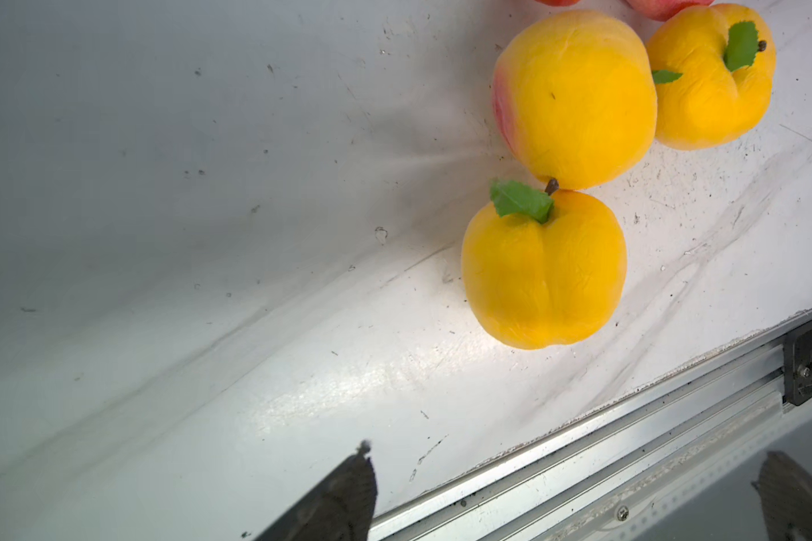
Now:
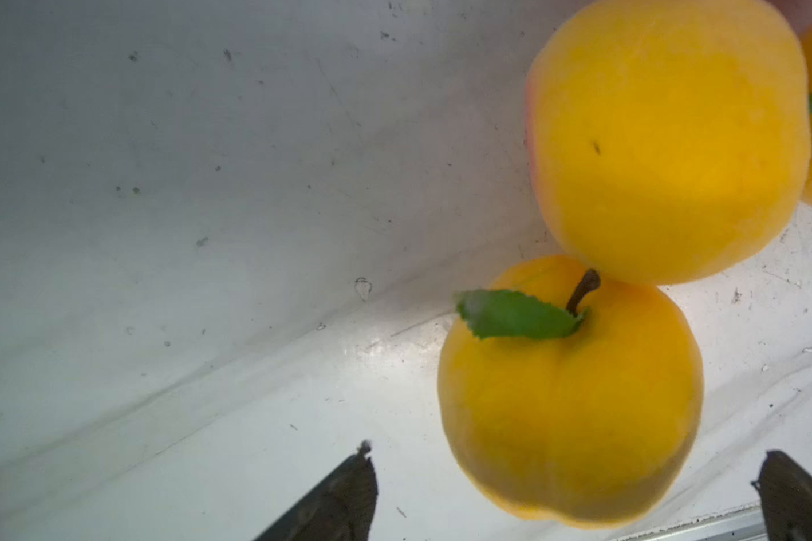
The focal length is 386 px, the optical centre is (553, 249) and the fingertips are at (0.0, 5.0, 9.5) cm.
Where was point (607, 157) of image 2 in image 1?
[558, 101]
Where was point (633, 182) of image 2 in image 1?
[572, 115]
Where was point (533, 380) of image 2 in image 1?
[532, 241]
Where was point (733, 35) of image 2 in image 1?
[611, 36]
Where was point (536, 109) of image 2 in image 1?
[511, 83]
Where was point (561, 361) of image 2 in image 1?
[544, 231]
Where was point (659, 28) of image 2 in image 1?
[574, 35]
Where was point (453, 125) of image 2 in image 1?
[435, 111]
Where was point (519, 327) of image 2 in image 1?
[523, 206]
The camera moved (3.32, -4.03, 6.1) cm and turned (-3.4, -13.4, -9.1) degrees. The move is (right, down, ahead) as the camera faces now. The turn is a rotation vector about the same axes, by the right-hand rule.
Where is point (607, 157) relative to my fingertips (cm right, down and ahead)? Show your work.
Same point in image 1: (558, 101)
Lens distortion: small, but non-square pixels can throw off triangulation
Depth ≈ 8.1 cm
Right of the camera = (x − centre x) × depth / focal length = (607 − 553) × 8.1 / 386 = 1.1 cm
Down from the camera = (y − centre y) × depth / focal length = (157 − 249) × 8.1 / 386 = -1.9 cm
Offset = (right, down, depth) − fingertips = (1.1, -1.9, 8.1) − (0.0, 5.0, 9.5) = (1.1, -6.9, -1.4) cm
Between the fingers? no
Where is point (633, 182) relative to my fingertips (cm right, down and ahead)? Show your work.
Same point in image 1: (572, 115)
Lens distortion: small, but non-square pixels can throw off triangulation
Depth ≈ 8.1 cm
Right of the camera = (x − centre x) × depth / focal length = (633 − 553) × 8.1 / 386 = 1.7 cm
Down from the camera = (y − centre y) × depth / focal length = (182 − 249) × 8.1 / 386 = -1.4 cm
Offset = (right, down, depth) − fingertips = (1.7, -1.4, 8.1) − (0.0, 5.0, 9.5) = (1.7, -6.4, -1.4) cm
Between the fingers? no
